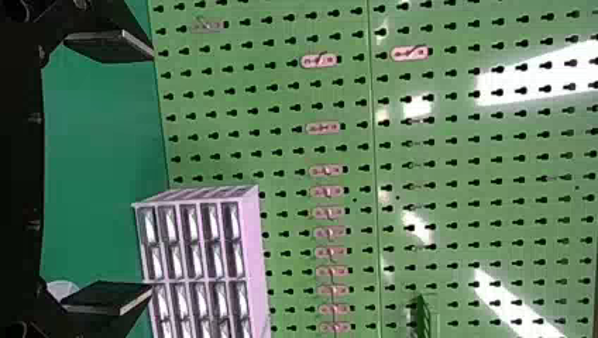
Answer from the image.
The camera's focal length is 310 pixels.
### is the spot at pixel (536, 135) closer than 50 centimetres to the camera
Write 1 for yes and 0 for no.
0

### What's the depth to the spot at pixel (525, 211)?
The depth is 69.5 centimetres.

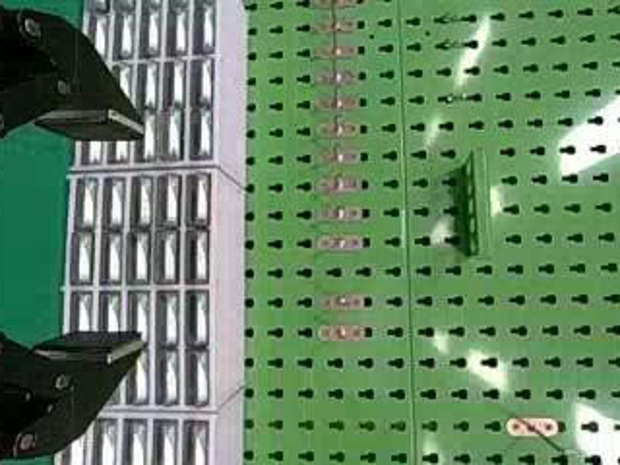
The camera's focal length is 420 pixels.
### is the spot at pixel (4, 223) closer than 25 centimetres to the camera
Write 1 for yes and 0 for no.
0

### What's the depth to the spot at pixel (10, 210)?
The depth is 51.7 centimetres.

